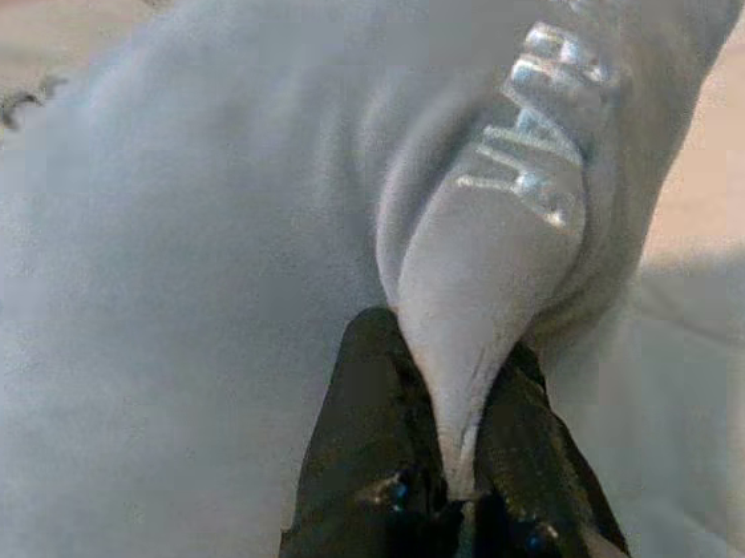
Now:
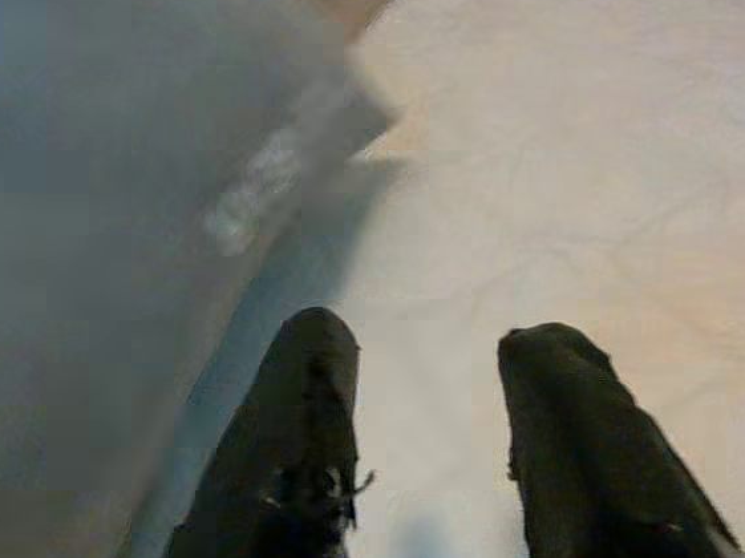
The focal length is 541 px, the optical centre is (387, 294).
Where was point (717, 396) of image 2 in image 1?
[705, 224]
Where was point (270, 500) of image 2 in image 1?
on the gripper
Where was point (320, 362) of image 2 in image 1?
on the gripper
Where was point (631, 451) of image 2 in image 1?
on the gripper
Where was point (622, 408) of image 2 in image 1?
on the gripper
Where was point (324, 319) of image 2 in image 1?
on the gripper
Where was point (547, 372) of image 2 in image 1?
on the gripper
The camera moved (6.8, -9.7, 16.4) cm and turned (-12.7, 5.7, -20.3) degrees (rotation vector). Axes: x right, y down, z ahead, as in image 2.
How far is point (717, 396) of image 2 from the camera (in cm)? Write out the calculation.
Same point in image 1: (705, 224)
Lens distortion: small
Without the rotation = (705, 224) rotated by (12.7, -5.7, 20.3) degrees = (670, 212)
Shift in y = 212 - 396 = -184 px
Pixels from centre = 212 - 294 = -82 px
Depth = (focal length * move down - pixels from centre * move ahead) / shift = (541 * (-9.7) - (-82) * 16.4) / (-184) = (-5247.7 - (-1344.8)) / (-184) = -3902.9 / (-184) = 21.2 cm
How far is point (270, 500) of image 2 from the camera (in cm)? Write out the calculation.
Same point in image 1: it moves with the camera, so can't triangulate
Estimated depth: about 6.0 cm
